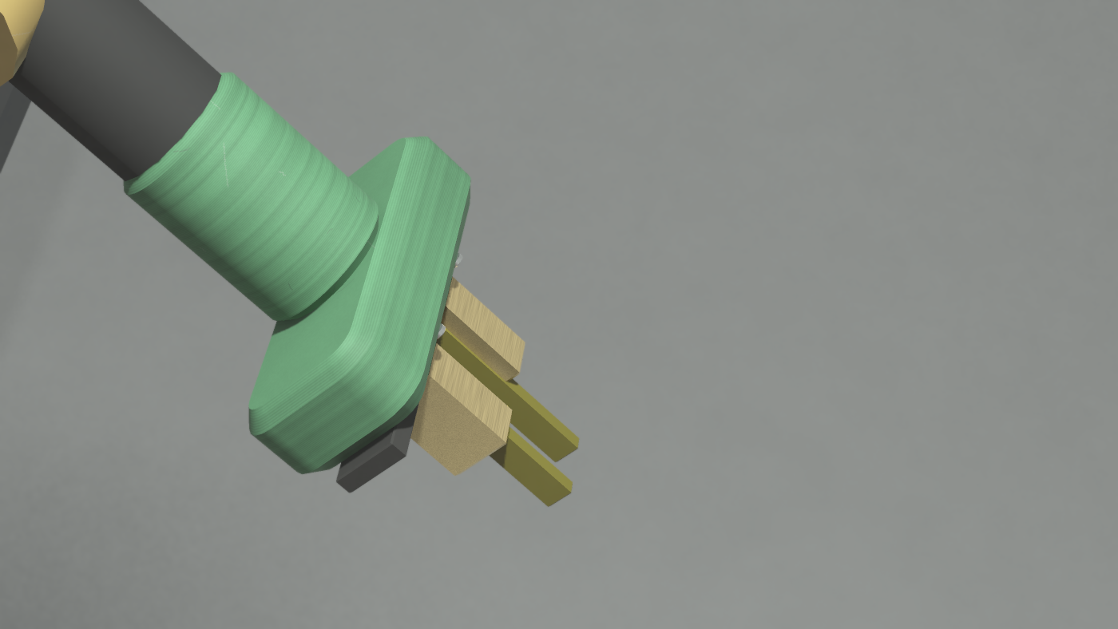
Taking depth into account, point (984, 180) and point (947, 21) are 24 cm apart.
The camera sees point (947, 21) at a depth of 250 cm.
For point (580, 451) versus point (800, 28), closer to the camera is point (580, 451).
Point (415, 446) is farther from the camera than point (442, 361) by 145 cm.
